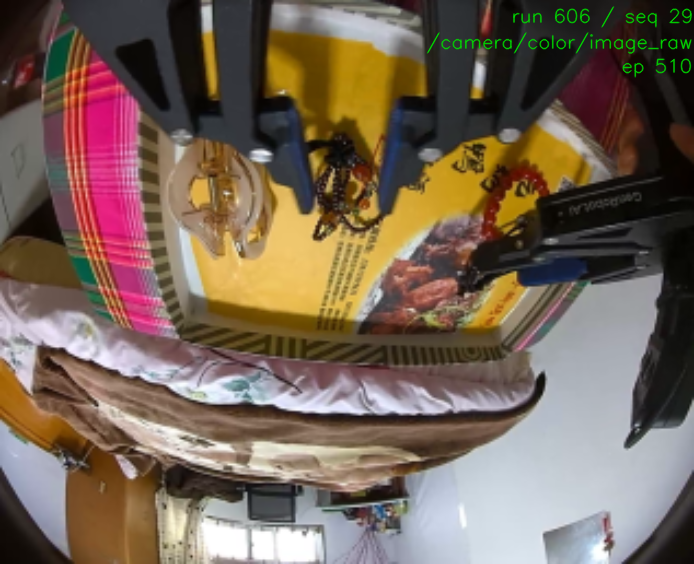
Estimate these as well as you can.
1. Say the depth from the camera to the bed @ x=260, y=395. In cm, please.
Roughly 43.0 cm
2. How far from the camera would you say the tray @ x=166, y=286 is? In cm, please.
Roughly 15.1 cm
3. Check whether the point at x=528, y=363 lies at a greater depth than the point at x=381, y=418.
Yes
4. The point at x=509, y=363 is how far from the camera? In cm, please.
Roughly 60.7 cm
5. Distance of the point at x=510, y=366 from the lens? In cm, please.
Roughly 60.4 cm
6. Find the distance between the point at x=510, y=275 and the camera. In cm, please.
Roughly 21.4 cm
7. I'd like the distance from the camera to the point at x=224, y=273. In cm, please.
Roughly 18.3 cm
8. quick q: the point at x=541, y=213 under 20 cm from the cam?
Yes
